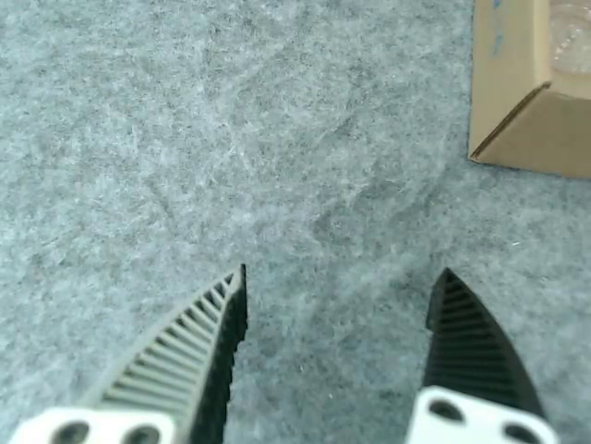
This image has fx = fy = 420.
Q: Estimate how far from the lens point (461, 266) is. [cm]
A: About 15.8 cm
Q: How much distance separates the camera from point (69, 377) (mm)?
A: About 150 mm
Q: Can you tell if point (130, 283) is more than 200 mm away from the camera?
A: Nope
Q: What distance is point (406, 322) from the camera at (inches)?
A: About 6.0 in
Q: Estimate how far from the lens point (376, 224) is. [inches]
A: About 6.4 in
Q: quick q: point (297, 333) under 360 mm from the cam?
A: Yep
